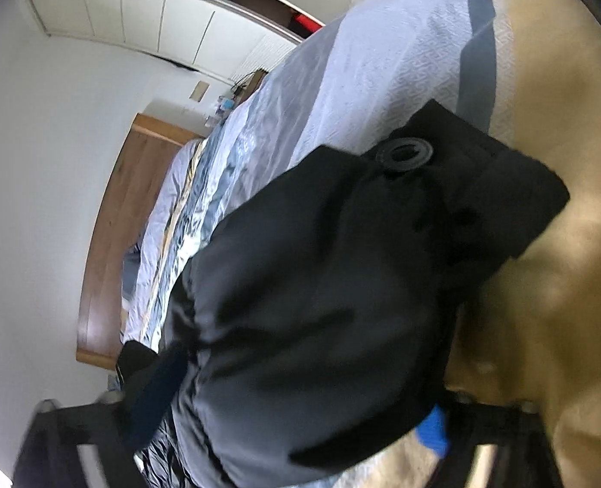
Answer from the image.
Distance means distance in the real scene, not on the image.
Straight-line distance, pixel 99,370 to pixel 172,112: 2.1 metres.
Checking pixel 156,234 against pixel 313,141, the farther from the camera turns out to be pixel 156,234.
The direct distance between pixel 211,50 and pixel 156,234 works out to 1.2 metres.
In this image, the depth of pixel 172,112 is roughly 1.5 metres.
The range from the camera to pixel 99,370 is 1.5 metres.
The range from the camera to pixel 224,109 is 1.6 metres.
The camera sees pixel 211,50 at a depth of 1.3 metres.
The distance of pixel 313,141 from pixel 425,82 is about 0.1 metres.
